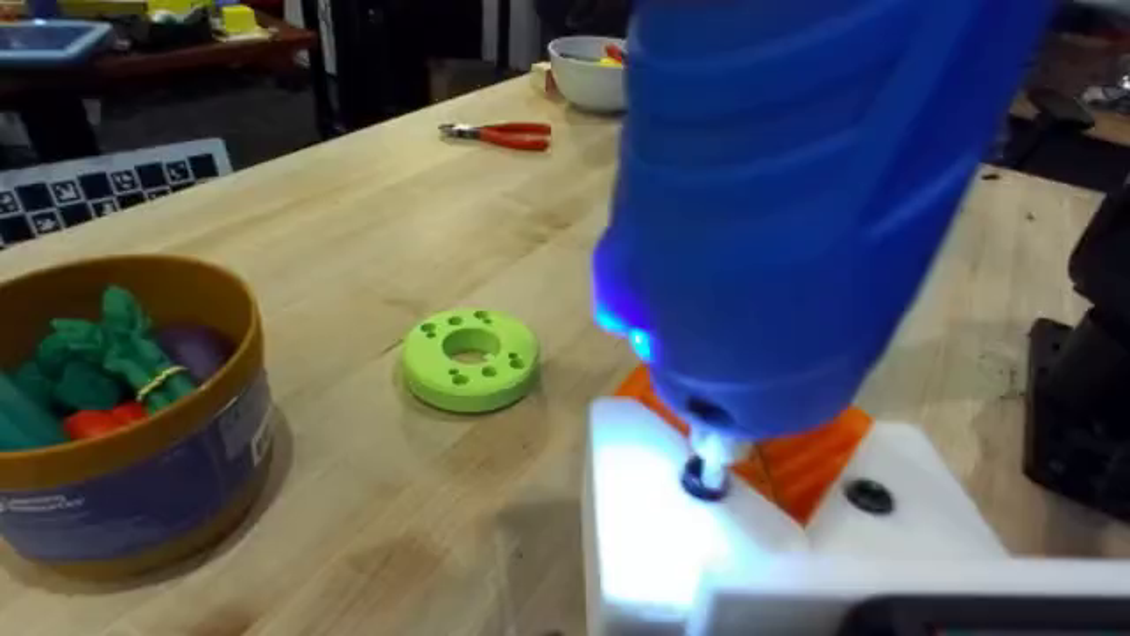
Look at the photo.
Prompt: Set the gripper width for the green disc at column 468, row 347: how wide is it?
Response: About 84 millimeters across.

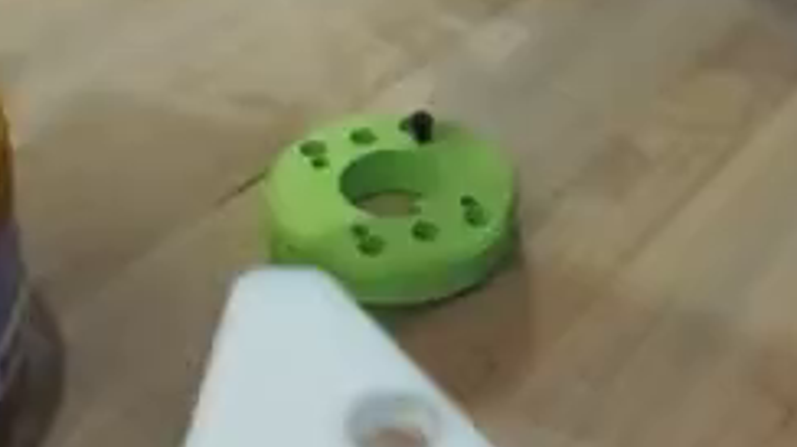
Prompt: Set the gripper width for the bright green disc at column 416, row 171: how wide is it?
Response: About 83 millimeters across.

